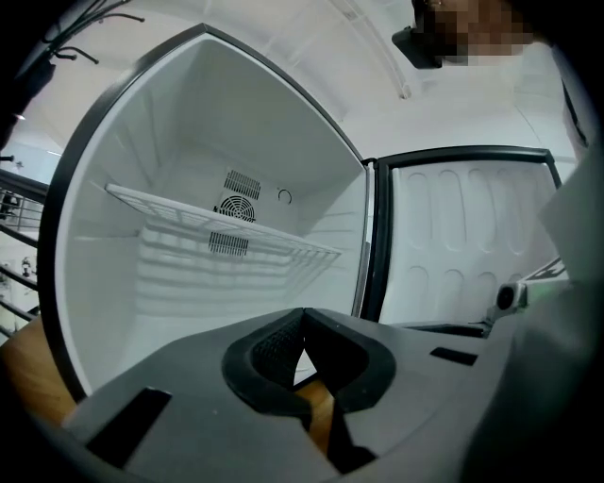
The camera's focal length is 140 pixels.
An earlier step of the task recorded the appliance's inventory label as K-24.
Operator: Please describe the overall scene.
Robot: A small refrigerator-like appliance with a white interior and dark edging stands in a bright room. It holds a white wire shelf, and vents are visible on its back wall. A grey gripper with dark, textured fingers occupies the foreground.
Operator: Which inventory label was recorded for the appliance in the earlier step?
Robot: The recorded inventory label was K-24.
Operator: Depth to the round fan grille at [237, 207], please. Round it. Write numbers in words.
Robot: Thirty-five centimetres.
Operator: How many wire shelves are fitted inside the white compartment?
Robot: There is one wire shelf inside the compartment.
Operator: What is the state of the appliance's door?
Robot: Wide open.
